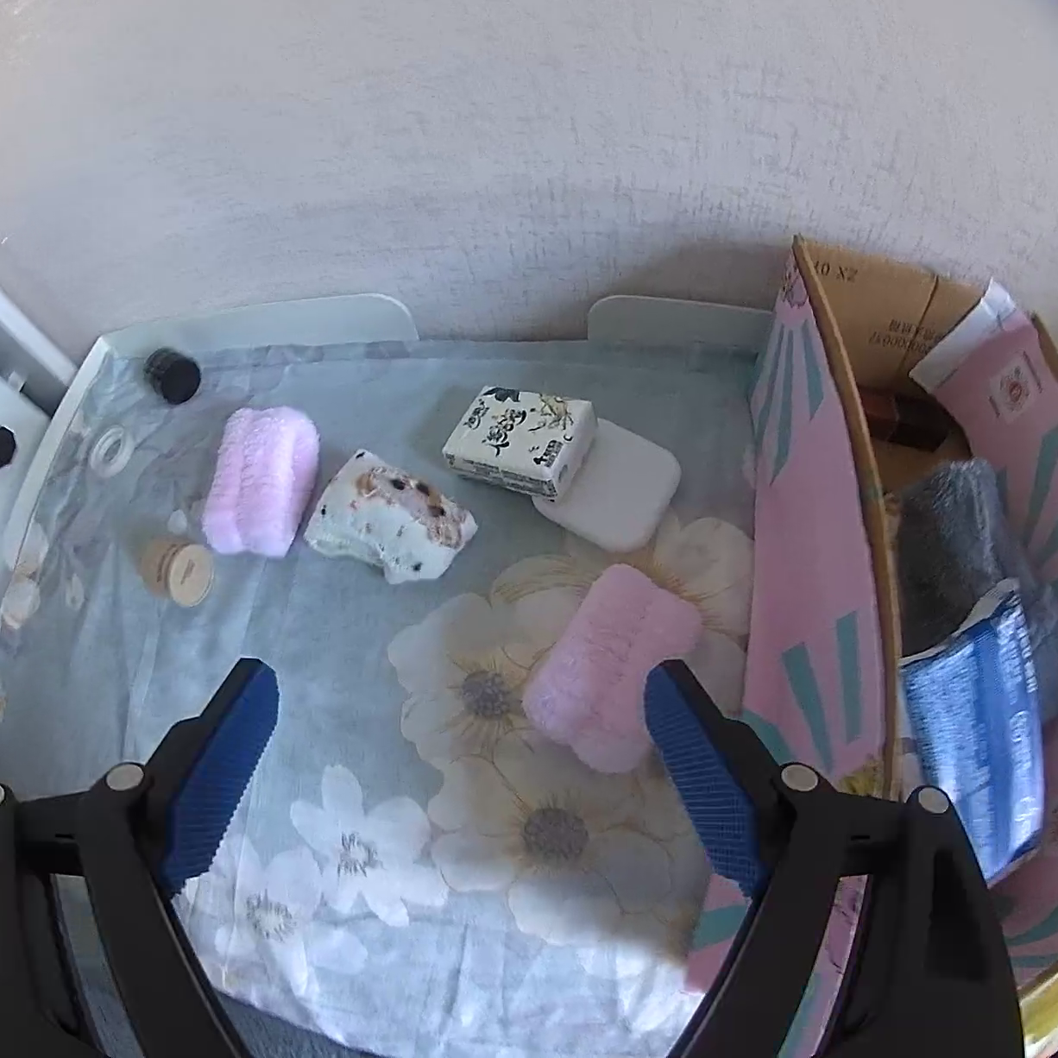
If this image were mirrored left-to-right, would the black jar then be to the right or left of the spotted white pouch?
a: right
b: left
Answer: a: right
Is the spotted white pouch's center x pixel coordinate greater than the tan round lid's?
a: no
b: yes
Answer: b: yes
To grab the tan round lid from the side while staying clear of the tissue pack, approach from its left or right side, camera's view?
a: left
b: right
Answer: a: left
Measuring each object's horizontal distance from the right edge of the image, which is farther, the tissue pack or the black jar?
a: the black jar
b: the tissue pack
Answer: a: the black jar
